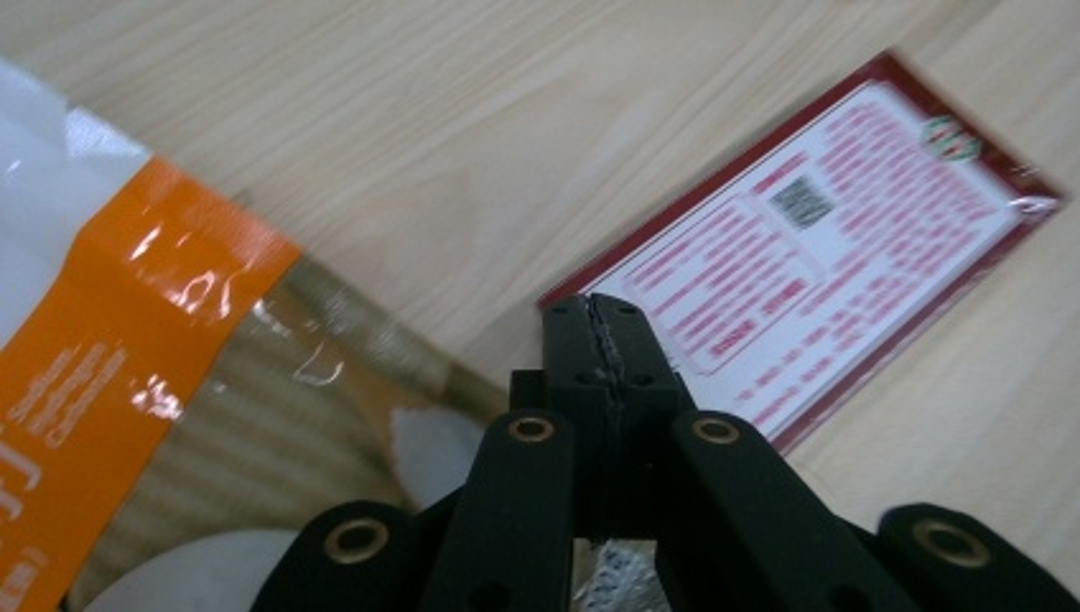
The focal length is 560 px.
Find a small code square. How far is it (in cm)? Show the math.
Location: (795, 200)
Opposite edges: (784, 186), (818, 220)
Span in pixels = sqrt((818 - 784)^2 + (220 - 186)^2) = 48 px
Real span ≈ 1.4 cm
Depth = focal length * real span / span in pixels = 560 * 1.4 / 48 = 16.3 cm
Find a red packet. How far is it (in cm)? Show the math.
Location: (801, 263)
Opposite edges: (726, 166), (895, 353)
Span in pixels = sqrt((895 - 726)^2 + (353 - 166)^2) = 252 px
Real span ≈ 6.9 cm
Depth = focal length * real span / span in pixels = 560 * 6.9 / 252 = 15.3 cm
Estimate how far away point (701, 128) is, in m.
0.167
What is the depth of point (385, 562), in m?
0.053
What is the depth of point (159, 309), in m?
0.110
